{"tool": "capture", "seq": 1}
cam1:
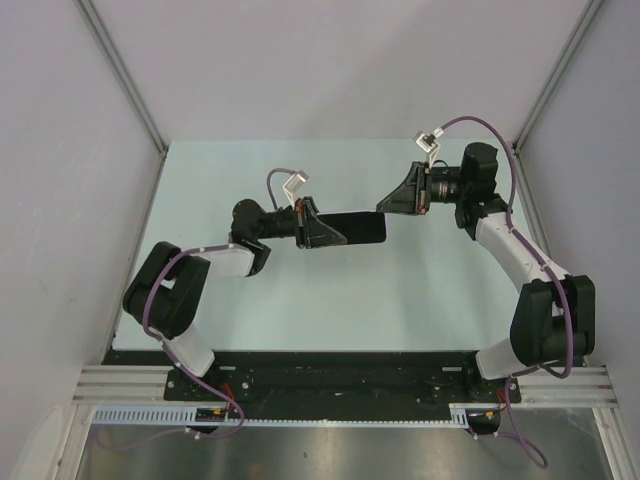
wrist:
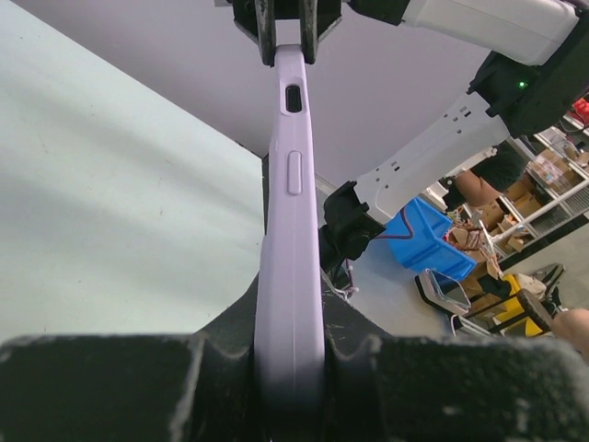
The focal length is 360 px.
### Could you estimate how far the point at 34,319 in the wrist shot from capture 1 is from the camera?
27.8 centimeters

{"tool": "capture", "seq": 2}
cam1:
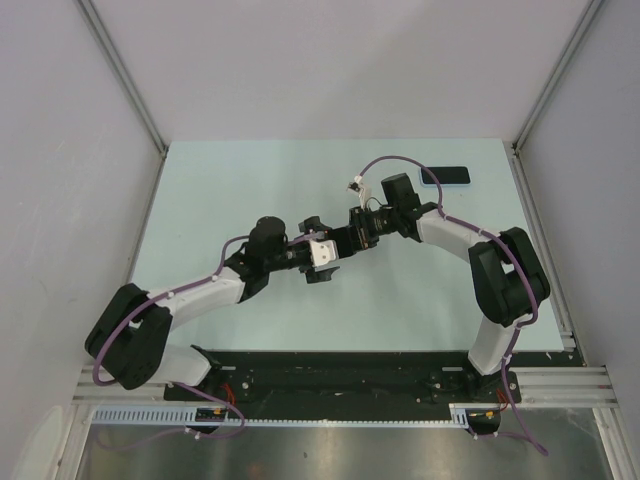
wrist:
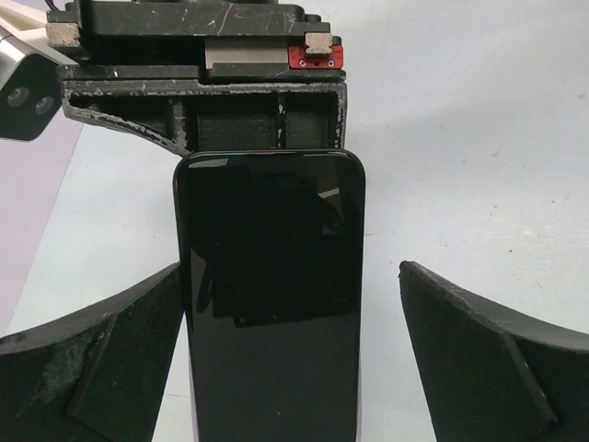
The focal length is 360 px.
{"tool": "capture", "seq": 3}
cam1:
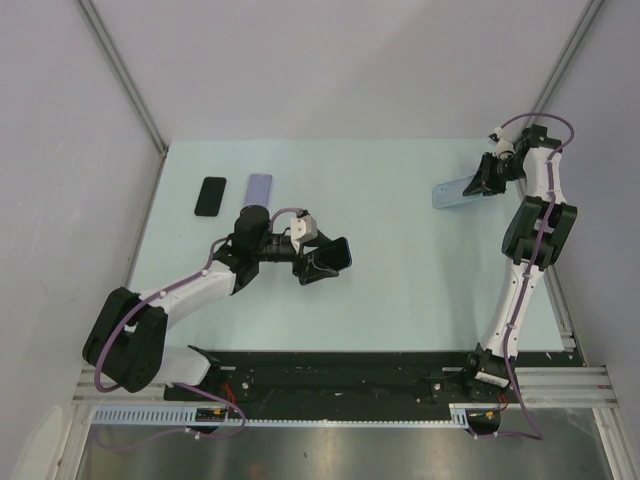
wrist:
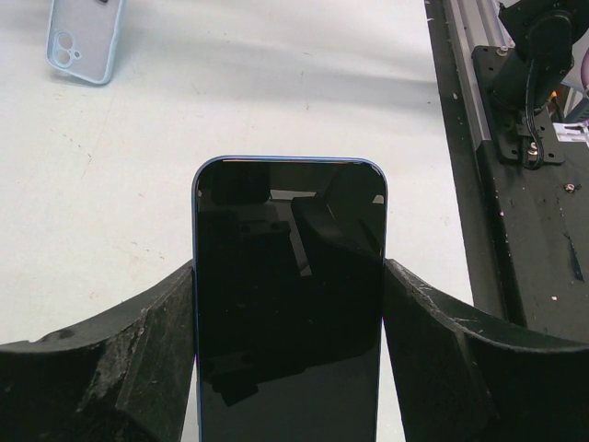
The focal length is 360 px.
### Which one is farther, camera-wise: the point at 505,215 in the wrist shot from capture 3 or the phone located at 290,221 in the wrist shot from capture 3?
The point at 505,215 in the wrist shot from capture 3

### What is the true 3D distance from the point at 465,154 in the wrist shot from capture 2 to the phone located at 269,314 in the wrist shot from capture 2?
21.1 centimeters

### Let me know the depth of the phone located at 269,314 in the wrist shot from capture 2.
13.6 centimeters

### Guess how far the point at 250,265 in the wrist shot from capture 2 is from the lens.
13.3 centimeters

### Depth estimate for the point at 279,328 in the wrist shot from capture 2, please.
13.7 centimeters

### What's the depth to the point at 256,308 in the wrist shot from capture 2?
13.6 centimeters

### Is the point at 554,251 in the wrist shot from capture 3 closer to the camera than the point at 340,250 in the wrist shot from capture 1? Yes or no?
Yes

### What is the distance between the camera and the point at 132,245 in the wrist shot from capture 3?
33.5 centimeters

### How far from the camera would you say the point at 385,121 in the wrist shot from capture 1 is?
78.1 centimeters

